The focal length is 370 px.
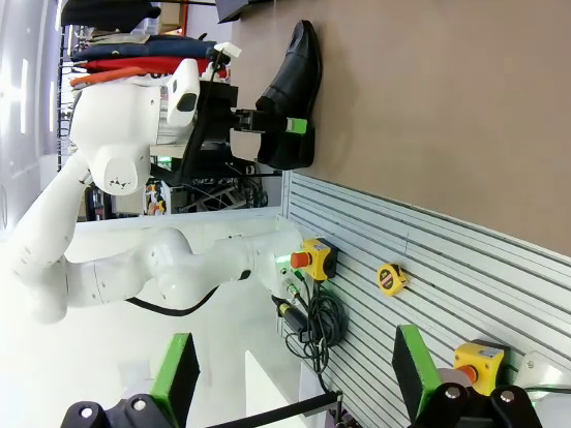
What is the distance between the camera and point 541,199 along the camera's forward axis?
0.306 metres

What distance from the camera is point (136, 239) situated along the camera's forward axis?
75.34 inches

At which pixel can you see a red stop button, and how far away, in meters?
(311, 256), 0.873 meters

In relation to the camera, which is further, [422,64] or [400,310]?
[400,310]

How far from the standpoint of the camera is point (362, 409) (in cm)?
82.9

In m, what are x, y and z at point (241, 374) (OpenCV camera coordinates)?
(-0.298, 1.076, 2.355)

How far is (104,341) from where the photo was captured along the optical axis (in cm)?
183.1

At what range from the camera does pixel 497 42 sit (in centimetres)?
32.5

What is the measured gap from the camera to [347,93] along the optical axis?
1.885 feet

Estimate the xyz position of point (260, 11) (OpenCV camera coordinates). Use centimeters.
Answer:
(-6.3, -49.5, 82.9)

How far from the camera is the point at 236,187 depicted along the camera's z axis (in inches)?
148.83

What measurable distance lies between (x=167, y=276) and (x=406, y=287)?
0.528m

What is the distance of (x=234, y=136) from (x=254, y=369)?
799mm

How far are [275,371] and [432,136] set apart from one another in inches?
94.29

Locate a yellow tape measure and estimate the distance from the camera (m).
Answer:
[392, 276], 0.685 m

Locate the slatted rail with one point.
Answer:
(454,243)

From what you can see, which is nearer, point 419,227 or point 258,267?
point 419,227

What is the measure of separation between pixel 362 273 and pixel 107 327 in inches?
63.24

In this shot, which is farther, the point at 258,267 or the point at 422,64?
the point at 258,267

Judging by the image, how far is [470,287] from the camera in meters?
0.545
